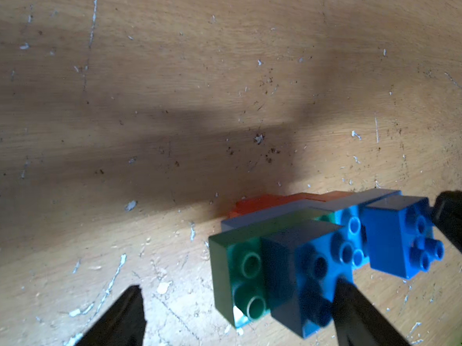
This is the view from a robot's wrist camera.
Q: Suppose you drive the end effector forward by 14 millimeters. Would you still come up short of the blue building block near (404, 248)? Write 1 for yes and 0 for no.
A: 1
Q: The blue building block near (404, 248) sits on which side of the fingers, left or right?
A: Right!
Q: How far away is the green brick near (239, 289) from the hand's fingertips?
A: Approximately 0.5 centimeters.
